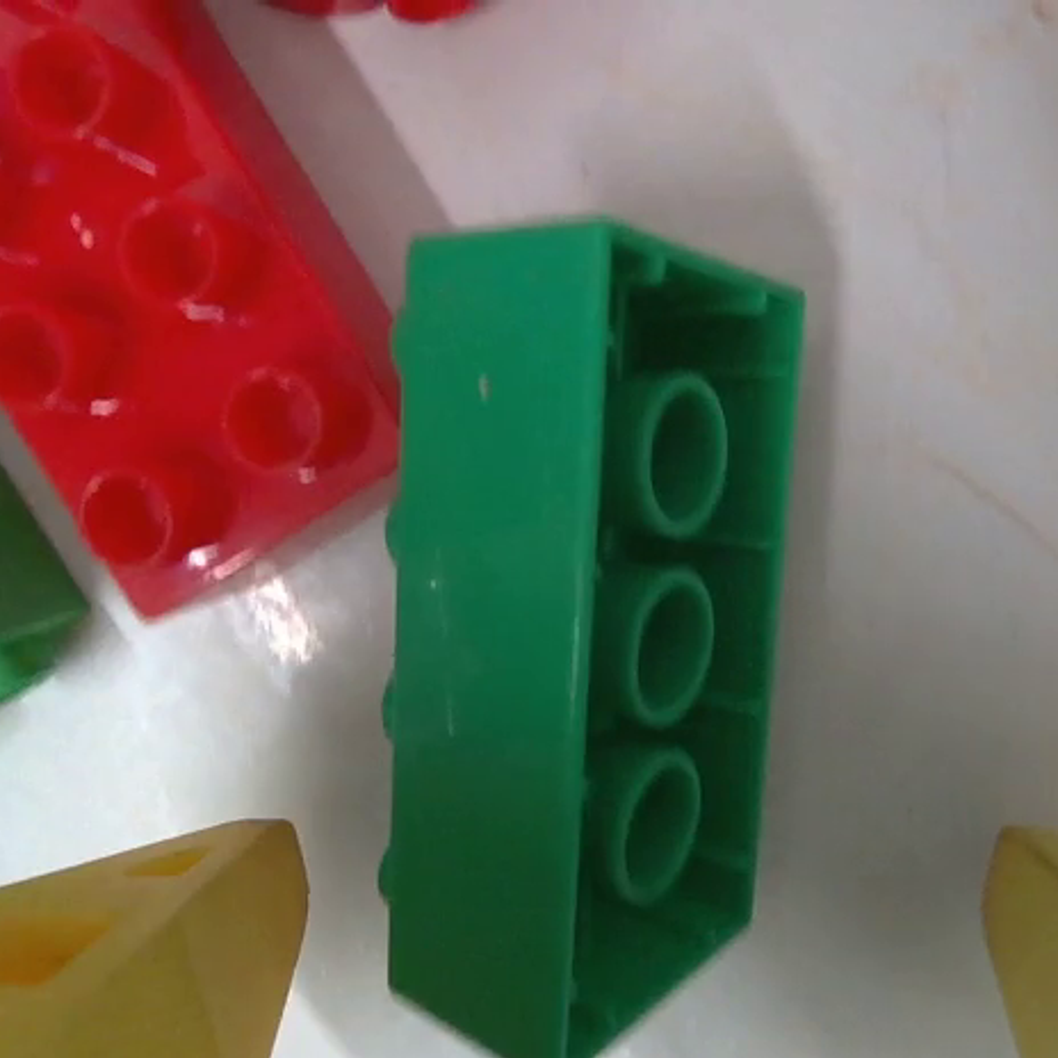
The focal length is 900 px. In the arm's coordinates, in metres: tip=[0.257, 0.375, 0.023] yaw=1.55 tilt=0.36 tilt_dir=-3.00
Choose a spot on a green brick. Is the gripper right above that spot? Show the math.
Green brick: at (596, 641)
Going straight down, the gripper lands at: (646, 867)
Gap right in the image ≈ -0.004 m
Gap up in the image ≈ 0.028 m
Image right, in the arm's axes = (cos(yaw), sin(yaw)) = (cos(1.55), sin(1.55)) = (0.021, 1.000)
Image up, in the arm's axes = (-sin(yaw), cos(yaw)) = (-1.000, 0.021)
Move = gap right × image right + gap up × image up = -0.004 × (0.021, 1.000) + 0.028 × (-1.000, 0.021) = (-0.028, -0.003) m
New position = tip + move = (0.257, 0.375) + (-0.028, -0.003) = (0.229, 0.372) m
Length of the move = √((-0.028)² + (-0.003)²) = 0.028 m
Lined up (within 0.02 m)? 0.028 ≥ 0.02, so no
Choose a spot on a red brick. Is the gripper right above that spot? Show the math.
Red brick: at (140, 320)
Going straight down, the gripper lands at: (646, 867)
Gap right in the image ≈ -0.045 m
Gap up in the image ≈ 0.054 m
Image right, in the arm's axes = (cos(yaw), sin(yaw)) = (cos(1.55), sin(1.55)) = (0.021, 1.000)
Image up, in the arm's axes = (-sin(yaw), cos(yaw)) = (-1.000, 0.021)
Move = gap right × image right + gap up × image up = -0.045 × (0.021, 1.000) + 0.054 × (-1.000, 0.021) = (-0.055, -0.044) m
New position = tip + move = (0.257, 0.375) + (-0.055, -0.044) = (0.202, 0.331) m
Length of the move = √((-0.055)² + (-0.044)²) = 0.070 m
Lined up (within 0.02 m)? 0.070 ≥ 0.02, so no
